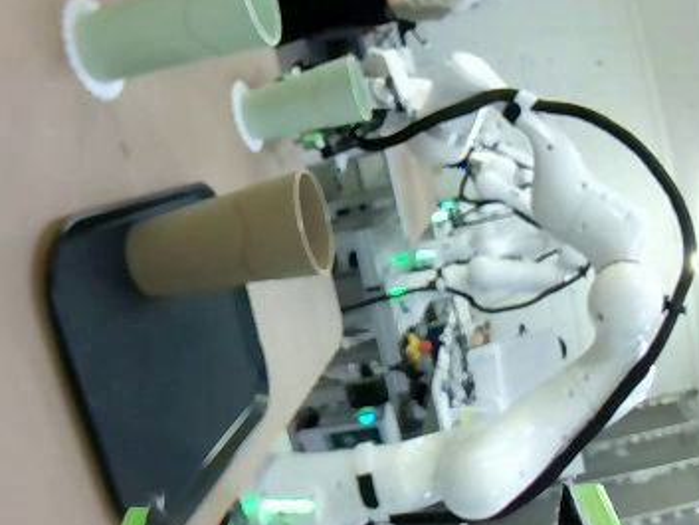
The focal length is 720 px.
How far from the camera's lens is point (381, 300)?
2403mm

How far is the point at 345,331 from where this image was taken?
260.3cm

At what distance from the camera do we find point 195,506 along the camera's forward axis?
58.9 centimetres

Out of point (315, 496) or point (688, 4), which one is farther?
point (688, 4)

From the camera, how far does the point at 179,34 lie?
0.543 m

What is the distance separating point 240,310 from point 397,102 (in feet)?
1.512

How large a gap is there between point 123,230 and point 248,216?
12.0 cm

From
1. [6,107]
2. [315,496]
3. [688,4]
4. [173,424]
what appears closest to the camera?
[6,107]

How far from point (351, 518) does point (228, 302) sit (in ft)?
1.535

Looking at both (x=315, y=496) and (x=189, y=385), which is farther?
(x=315, y=496)

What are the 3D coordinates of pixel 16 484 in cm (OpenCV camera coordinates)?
(-20.5, 13.8, 40.3)

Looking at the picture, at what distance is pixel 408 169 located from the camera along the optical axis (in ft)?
8.480

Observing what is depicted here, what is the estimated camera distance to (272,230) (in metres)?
0.542

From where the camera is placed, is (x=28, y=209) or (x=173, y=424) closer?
(x=28, y=209)

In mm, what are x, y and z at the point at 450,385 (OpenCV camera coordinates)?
(389, 469, 2739)

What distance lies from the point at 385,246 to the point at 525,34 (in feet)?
9.648

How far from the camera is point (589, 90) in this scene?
481.5cm

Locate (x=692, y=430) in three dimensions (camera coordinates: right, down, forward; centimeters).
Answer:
(256.5, 124.9, 491.0)

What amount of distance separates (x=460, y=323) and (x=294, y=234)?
2.603 metres

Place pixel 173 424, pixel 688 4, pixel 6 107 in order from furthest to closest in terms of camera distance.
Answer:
pixel 688 4, pixel 173 424, pixel 6 107

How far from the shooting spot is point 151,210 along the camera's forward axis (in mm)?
641

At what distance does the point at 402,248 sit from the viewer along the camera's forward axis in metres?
2.729
